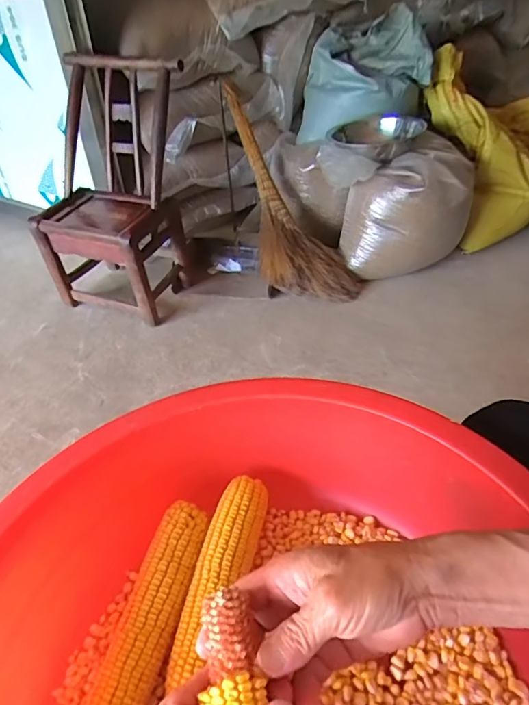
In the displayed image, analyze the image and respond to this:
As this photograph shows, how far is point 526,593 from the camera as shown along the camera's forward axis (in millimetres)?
290

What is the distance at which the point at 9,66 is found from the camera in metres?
1.455

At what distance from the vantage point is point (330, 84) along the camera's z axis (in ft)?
4.892

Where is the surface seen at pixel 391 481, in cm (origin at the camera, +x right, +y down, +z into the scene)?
(13.1, 13.4, 49.0)

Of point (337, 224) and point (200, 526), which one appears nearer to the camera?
point (200, 526)

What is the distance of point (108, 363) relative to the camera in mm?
1281

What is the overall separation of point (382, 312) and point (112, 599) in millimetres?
1121

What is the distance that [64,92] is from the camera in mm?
1401

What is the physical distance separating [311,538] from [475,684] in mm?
187

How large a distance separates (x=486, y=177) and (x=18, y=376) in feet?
5.194

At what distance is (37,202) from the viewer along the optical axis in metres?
1.840

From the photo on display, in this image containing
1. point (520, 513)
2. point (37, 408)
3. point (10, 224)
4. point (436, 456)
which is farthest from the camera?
point (10, 224)

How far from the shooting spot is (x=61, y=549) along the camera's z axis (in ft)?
1.489

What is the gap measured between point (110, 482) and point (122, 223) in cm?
103.4

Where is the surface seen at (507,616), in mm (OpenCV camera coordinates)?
(150, 163, 292)

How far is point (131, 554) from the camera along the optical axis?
0.509 m

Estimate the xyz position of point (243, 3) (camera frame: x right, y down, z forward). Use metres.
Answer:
(-0.058, -0.988, 1.336)

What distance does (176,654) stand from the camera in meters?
0.396

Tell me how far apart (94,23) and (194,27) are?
0.272 m

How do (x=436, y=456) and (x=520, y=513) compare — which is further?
(x=436, y=456)

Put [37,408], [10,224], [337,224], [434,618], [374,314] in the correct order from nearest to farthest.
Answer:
[434,618] < [37,408] < [374,314] < [337,224] < [10,224]

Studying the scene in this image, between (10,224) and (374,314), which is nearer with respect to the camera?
(374,314)

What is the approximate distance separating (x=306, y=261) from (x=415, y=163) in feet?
1.370
